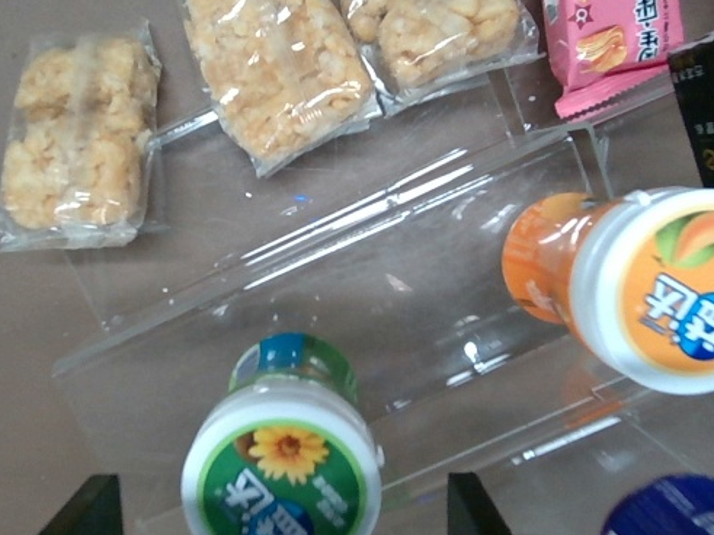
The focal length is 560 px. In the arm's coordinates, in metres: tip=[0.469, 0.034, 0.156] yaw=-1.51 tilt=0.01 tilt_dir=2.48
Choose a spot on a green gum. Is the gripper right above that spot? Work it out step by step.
Green gum: at (281, 477)
Spot straight below the gripper: (289, 479)
Offset right in the picture ≈ -0.002 m
Offset up in the picture ≈ 0.002 m
Picture right, in the arm's axes = (cos(yaw), sin(yaw)) = (cos(-1.51), sin(-1.51)) = (0.061, -0.998)
Picture up, in the arm's axes = (-sin(yaw), cos(yaw)) = (0.998, 0.061)
Move = offset right × picture right + offset up × picture up = -0.002 × (0.061, -0.998) + 0.002 × (0.998, 0.061) = (0.002, 0.002) m
Goal = tip + move = (0.469, 0.034) + (0.002, 0.002) = (0.471, 0.036) m
Length of the move = √(0.002² + 0.002²) = 0.003 m
Lined up (within 0.02 m)? 0.003 < 0.02, so yes
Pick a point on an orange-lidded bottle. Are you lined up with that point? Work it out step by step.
Orange-lidded bottle: at (647, 287)
Spot straight below the gripper: (289, 479)
Offset right in the picture ≈ 0.093 m
Offset up in the picture ≈ 0.052 m
Picture right, in the arm's axes = (cos(yaw), sin(yaw)) = (cos(-1.51), sin(-1.51)) = (0.061, -0.998)
Picture up, in the arm's axes = (-sin(yaw), cos(yaw)) = (0.998, 0.061)
Move = offset right × picture right + offset up × picture up = 0.093 × (0.061, -0.998) + 0.052 × (0.998, 0.061) = (0.058, -0.090) m
Goal = tip + move = (0.469, 0.034) + (0.058, -0.090) = (0.527, -0.056) m
Length of the move = √(0.058² + (-0.090)²) = 0.107 m
Lined up (within 0.02 m)? 0.107 ≥ 0.02, so no
